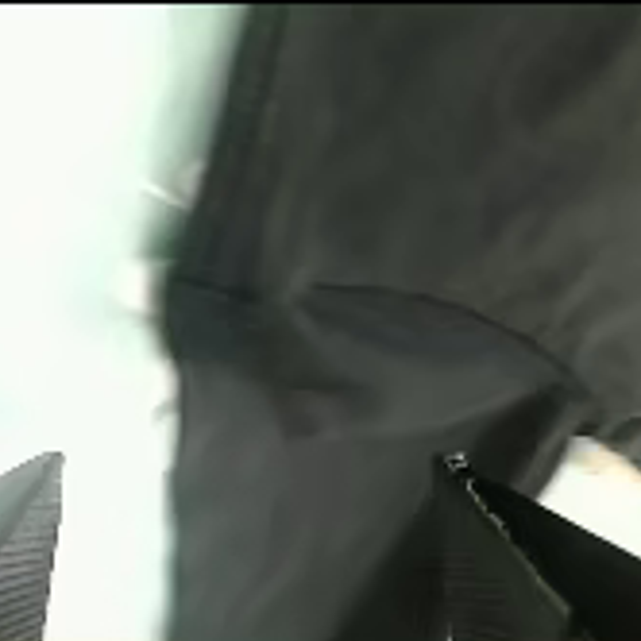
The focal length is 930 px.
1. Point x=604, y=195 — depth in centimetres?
approx. 28.7 cm
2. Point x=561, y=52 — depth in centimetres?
approx. 23.1 cm
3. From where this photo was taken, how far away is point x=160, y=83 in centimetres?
approx. 16.2 cm
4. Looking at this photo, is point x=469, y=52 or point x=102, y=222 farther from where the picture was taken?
point x=469, y=52
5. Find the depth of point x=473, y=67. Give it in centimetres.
approx. 21.2 cm
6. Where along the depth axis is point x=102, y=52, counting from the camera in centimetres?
approx. 15.1 cm
